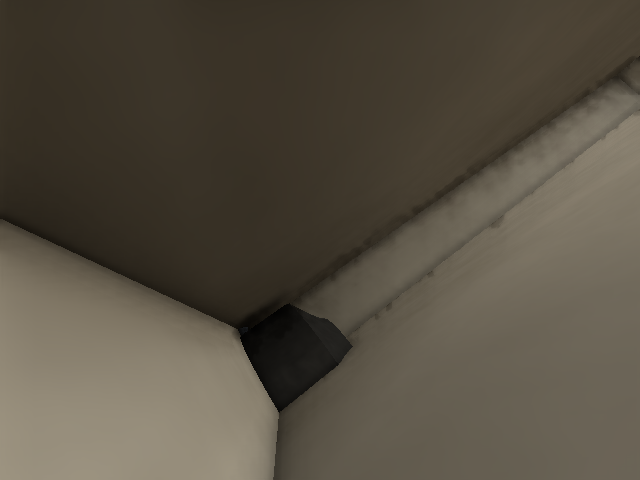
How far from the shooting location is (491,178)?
1325 mm

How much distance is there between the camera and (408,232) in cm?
120.1

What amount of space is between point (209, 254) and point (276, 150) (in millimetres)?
136

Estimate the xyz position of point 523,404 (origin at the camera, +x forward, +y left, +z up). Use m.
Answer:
(0.147, -0.094, -0.076)

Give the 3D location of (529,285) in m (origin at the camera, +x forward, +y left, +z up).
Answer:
(0.290, -0.192, -0.042)

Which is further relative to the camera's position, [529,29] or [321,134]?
[529,29]

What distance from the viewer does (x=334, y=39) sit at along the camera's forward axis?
170 mm

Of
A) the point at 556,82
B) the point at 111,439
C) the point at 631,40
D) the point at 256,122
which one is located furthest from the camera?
the point at 631,40

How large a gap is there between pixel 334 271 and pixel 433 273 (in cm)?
32.7

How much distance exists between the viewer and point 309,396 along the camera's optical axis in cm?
52.8

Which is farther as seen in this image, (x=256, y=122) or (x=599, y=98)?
(x=599, y=98)

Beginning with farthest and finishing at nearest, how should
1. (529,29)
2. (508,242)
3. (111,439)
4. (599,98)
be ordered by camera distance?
1. (599,98)
2. (508,242)
3. (529,29)
4. (111,439)

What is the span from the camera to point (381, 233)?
1.033 meters

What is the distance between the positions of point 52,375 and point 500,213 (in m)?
1.432

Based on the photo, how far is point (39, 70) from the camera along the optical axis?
0.331 ft

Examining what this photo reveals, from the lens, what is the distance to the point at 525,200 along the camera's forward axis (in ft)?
3.844

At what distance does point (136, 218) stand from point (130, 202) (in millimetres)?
18

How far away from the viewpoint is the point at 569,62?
2.006ft

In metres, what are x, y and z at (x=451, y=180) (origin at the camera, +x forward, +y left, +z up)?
(1.012, -0.421, 0.191)

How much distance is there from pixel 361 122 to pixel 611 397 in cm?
23.4

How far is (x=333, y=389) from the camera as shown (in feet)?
1.482

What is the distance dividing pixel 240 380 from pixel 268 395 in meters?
0.201

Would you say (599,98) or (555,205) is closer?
(555,205)
